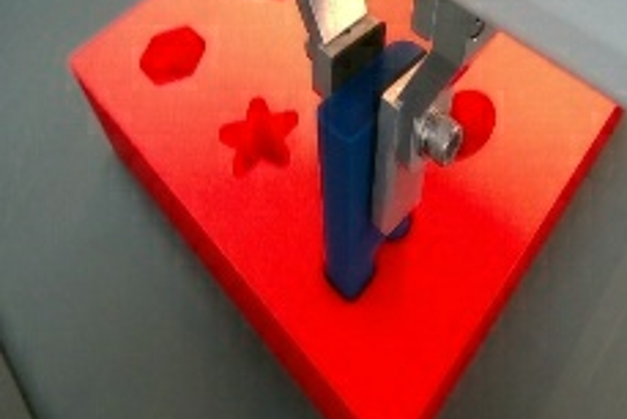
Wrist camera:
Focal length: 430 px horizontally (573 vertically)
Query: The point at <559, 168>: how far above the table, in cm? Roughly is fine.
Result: The point at <559, 168> is 5 cm above the table.
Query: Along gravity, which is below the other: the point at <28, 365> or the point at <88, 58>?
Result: Of the point at <28, 365> and the point at <88, 58>, the point at <28, 365> is lower.
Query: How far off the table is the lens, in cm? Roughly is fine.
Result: The lens's height over the table is 19 cm.
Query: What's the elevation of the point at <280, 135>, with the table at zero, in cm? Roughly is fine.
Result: Measured up from the table, the point at <280, 135> is at 5 cm.
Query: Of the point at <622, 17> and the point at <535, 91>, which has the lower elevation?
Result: The one that's lower is the point at <535, 91>.
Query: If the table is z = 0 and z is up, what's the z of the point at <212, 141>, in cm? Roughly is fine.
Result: Relative to the table, the height of the point at <212, 141> is 5 cm.
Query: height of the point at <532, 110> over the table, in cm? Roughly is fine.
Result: Measured up from the table, the point at <532, 110> is at 5 cm.
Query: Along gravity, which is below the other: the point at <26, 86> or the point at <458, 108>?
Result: Of the point at <26, 86> and the point at <458, 108>, the point at <26, 86> is lower.
